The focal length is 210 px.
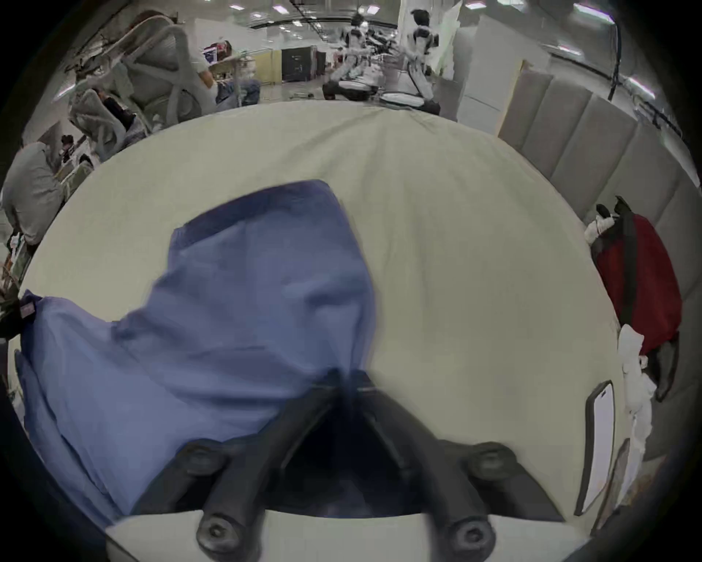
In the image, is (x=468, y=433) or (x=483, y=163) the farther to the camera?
(x=483, y=163)

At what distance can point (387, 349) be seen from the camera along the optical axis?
0.121 m

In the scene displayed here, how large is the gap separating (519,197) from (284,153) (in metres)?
0.383

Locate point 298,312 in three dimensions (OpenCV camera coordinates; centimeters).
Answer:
(-3.1, 1.8, 11.8)

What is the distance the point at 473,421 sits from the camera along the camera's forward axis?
97 millimetres

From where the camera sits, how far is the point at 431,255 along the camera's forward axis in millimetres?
165

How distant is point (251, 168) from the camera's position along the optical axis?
219mm

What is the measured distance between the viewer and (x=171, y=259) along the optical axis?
0.122m

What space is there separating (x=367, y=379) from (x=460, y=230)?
0.169m

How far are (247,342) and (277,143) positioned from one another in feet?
0.985

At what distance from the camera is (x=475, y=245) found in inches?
7.00

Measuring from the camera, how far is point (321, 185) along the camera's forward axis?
17.1 cm

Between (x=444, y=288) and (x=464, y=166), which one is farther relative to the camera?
(x=464, y=166)

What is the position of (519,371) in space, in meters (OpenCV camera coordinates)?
(0.128, 0.069, 0.115)

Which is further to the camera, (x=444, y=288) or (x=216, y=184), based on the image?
(x=216, y=184)

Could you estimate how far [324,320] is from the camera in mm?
117

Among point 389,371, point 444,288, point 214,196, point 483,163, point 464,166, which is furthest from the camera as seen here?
point 483,163

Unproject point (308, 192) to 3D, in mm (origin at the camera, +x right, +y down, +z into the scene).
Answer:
(-36, -75, 164)

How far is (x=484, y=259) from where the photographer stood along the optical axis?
0.555ft

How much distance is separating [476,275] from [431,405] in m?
0.113

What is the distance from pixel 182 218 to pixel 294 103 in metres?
0.561

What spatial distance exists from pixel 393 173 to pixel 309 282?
0.187 meters

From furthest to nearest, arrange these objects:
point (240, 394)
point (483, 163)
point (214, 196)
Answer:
point (483, 163), point (214, 196), point (240, 394)
